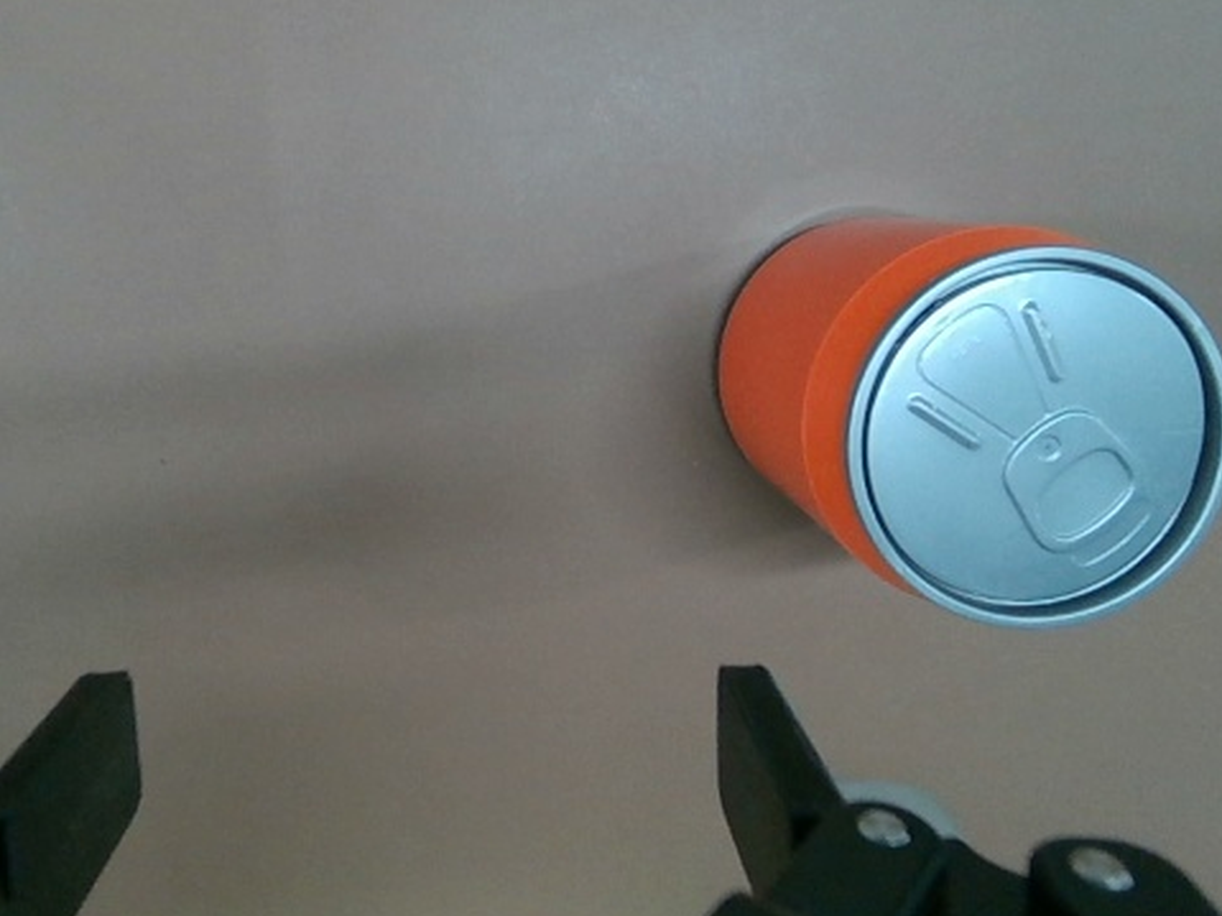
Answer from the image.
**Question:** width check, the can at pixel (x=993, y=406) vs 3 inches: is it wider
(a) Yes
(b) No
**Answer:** (a) Yes

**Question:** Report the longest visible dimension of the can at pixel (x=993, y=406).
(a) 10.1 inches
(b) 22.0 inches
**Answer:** (a) 10.1 inches

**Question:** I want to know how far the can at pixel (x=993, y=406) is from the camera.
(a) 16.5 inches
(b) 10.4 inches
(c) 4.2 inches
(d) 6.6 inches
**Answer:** (a) 16.5 inches

